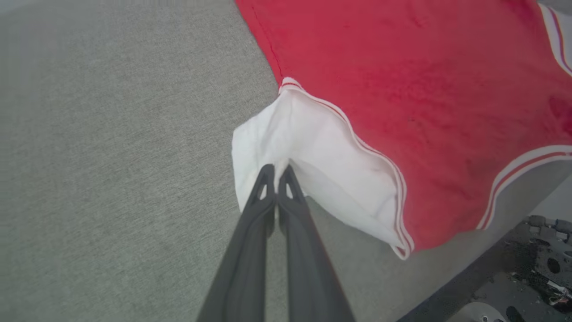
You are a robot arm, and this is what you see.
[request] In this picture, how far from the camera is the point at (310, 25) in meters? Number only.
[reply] 0.220
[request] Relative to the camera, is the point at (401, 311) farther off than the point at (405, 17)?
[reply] no
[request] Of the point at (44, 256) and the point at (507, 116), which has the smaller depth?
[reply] point at (44, 256)
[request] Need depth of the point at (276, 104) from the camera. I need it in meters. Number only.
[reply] 0.168
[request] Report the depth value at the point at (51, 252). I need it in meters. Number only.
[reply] 0.141
